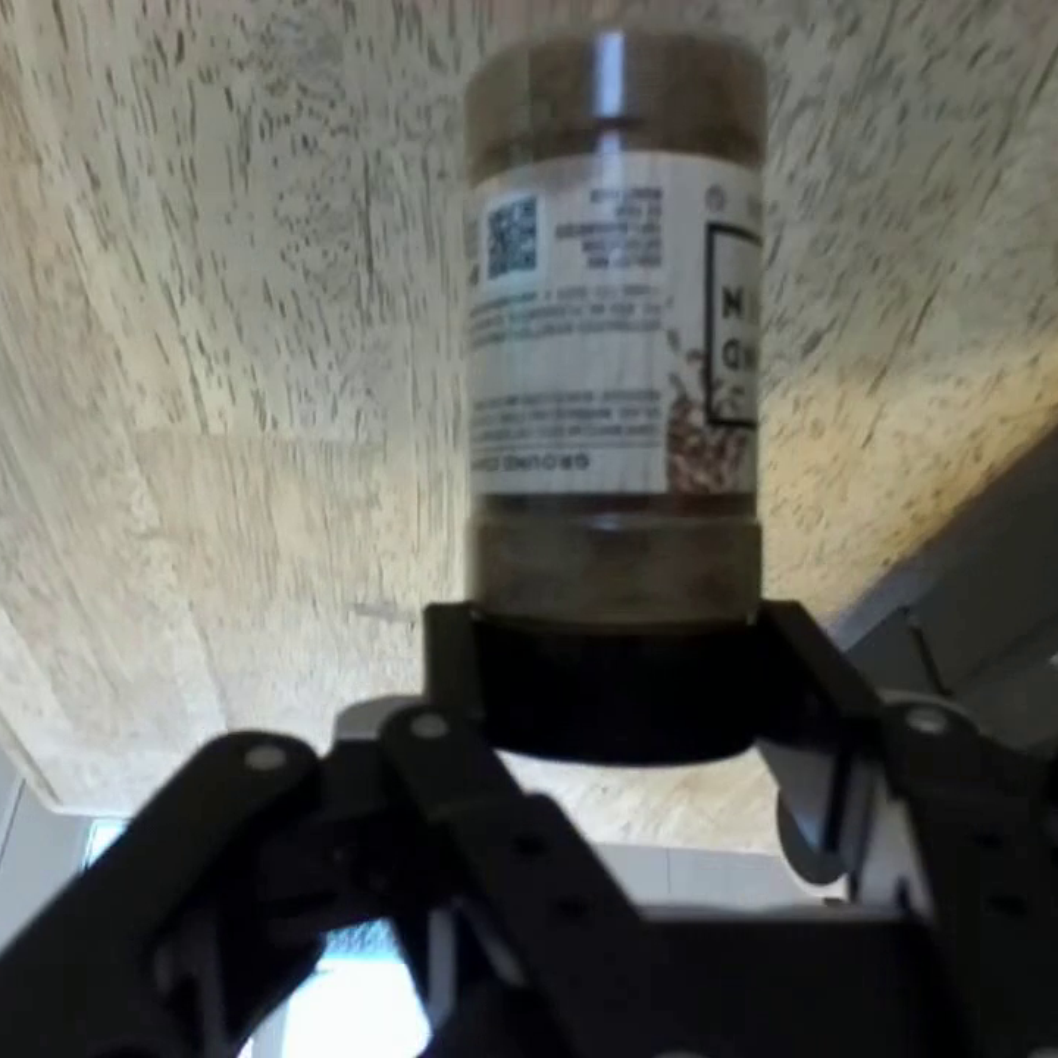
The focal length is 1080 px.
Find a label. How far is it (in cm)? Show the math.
Pixel: (614, 237)
Edges: (614, 153), (614, 492)
Size in the image = 492 - 153 = 339 px
True size ≈ 4.5 cm
Distance = focal length * true size / size in the image = 1080 * 4.5 / 339 = 14.3 cm
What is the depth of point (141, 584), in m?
0.359
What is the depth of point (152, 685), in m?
0.416
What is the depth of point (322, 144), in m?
0.221
